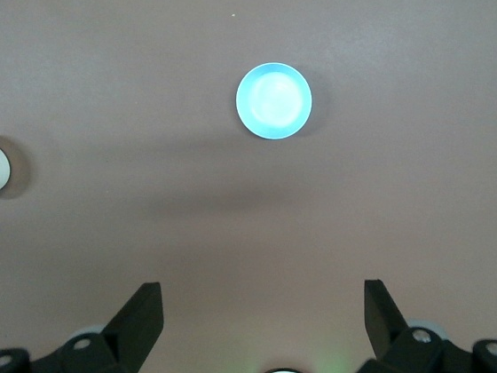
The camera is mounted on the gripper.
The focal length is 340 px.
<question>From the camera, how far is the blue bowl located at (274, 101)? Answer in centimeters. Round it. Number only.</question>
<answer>58</answer>
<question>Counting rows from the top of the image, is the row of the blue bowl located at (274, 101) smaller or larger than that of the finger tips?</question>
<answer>Smaller.</answer>
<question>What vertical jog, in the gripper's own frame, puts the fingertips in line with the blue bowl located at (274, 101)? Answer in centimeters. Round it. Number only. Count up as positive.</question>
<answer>11</answer>
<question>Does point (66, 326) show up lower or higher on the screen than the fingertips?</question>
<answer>Lower.</answer>
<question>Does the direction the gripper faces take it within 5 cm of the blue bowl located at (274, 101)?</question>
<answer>Nope.</answer>
